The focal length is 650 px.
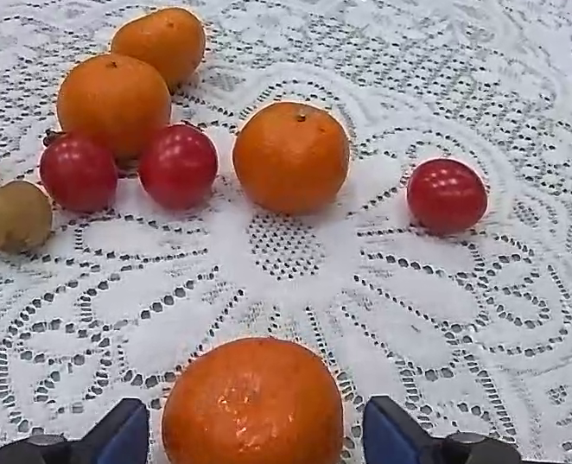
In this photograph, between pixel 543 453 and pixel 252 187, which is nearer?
pixel 543 453

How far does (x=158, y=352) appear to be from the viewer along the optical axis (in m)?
0.205

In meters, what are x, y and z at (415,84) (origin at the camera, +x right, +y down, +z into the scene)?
(0.072, -0.082, 0.348)

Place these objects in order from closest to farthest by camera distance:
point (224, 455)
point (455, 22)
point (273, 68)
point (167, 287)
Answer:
point (224, 455), point (167, 287), point (273, 68), point (455, 22)

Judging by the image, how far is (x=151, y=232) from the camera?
0.794 ft

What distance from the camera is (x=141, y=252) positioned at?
9.22 inches

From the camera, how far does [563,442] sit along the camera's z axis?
199 mm

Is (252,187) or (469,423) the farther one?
(252,187)

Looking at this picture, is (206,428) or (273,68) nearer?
(206,428)

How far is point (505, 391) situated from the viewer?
211mm

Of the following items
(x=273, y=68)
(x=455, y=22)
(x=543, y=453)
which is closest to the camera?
(x=543, y=453)

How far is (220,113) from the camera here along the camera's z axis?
302 mm

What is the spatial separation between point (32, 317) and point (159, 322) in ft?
0.146

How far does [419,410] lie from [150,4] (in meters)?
0.297

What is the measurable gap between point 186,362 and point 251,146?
84mm

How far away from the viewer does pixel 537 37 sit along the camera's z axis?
1.396 ft

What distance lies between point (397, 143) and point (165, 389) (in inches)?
6.62

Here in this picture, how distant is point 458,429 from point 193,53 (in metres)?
0.204

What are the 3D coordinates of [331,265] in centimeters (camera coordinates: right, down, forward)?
(1.7, 1.3, 24.2)

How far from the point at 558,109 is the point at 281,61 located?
16.5 centimetres

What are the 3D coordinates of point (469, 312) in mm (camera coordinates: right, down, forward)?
(69, 30, 235)

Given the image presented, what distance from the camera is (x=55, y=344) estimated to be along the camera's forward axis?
20.1 centimetres

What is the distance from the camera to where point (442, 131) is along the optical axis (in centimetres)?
31.8
